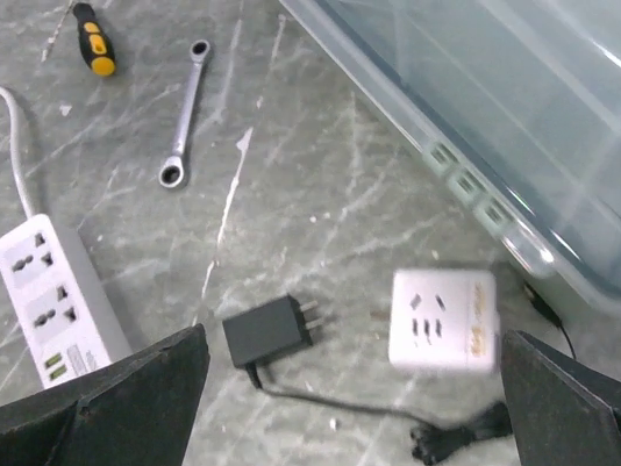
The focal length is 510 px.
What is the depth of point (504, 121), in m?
0.203
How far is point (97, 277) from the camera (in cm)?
38.4
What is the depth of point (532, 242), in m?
0.225
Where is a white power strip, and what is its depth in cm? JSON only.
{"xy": [58, 302], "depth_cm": 34.9}
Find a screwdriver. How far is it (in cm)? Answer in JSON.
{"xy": [93, 41], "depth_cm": 42.4}
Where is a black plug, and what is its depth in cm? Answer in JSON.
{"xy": [268, 329], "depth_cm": 32.4}
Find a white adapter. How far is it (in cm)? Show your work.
Position in the image: (442, 320)
Edge pixels: (390, 318), (499, 321)
Size in pixels = sqrt((499 - 390)^2 + (321 - 318)^2) = 109 px
Real size ≈ 5.9 cm
Distance from the camera = focal length * real size / size in pixels = 510 * 5.9 / 109 = 27.6 cm
